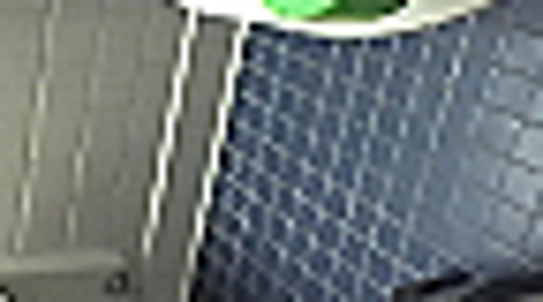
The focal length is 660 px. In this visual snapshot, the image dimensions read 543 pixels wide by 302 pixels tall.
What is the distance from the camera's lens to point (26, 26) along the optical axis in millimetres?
915

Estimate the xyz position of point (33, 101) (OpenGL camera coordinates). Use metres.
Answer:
(-0.339, 0.073, -0.972)

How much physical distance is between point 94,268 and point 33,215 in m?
0.14

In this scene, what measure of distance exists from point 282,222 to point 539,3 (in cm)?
56.1

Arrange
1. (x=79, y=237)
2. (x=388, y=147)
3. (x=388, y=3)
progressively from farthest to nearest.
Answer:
(x=79, y=237)
(x=388, y=147)
(x=388, y=3)

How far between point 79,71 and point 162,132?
0.672 ft

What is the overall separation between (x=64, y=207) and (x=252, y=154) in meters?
0.32

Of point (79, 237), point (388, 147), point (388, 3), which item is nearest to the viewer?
point (388, 3)

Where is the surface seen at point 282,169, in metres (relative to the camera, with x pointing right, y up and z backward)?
(0.021, -0.030, -1.103)

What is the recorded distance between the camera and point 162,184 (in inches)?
47.40

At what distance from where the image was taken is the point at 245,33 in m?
1.14

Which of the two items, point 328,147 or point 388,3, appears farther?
point 328,147

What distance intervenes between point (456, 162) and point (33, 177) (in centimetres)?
62.2

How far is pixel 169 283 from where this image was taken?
131.8cm

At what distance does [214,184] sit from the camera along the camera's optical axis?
1261 millimetres

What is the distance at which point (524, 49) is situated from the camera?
29.61 inches

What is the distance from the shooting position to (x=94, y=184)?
3.643 ft

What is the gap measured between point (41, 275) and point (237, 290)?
0.34 metres

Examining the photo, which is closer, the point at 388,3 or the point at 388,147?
the point at 388,3

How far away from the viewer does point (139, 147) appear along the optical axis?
114.3cm

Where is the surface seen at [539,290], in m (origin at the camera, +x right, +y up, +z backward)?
(0.239, -0.124, -0.583)

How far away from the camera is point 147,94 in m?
1.11

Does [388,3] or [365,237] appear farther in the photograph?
[365,237]
